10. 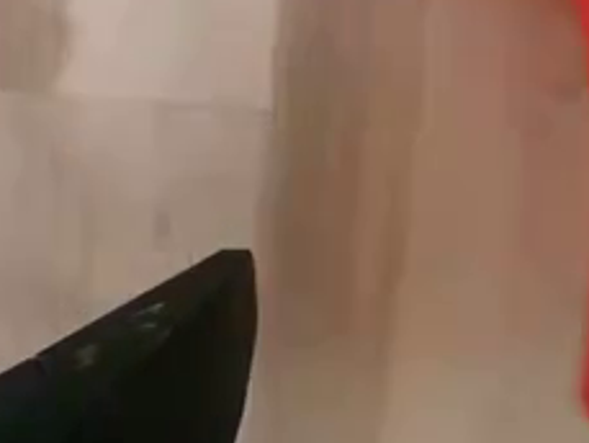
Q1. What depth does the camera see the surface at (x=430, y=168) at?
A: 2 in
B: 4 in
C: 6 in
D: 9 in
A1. C

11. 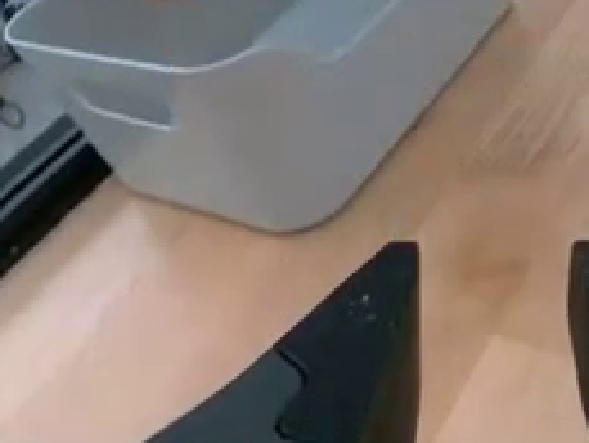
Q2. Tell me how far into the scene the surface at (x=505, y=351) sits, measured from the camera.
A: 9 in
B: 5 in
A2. A

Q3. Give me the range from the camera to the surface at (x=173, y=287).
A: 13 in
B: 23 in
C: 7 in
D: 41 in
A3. A

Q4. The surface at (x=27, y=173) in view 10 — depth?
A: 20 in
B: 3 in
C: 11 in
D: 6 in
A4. D

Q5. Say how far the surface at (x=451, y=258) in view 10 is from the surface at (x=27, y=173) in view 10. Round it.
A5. 3 in.

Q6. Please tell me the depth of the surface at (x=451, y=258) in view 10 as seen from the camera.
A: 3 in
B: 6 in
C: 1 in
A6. B

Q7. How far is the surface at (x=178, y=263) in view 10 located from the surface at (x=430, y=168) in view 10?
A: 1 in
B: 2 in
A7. B

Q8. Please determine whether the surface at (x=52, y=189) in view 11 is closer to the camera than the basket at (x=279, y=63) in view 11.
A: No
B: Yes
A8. A

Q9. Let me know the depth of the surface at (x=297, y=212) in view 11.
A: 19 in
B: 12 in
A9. B

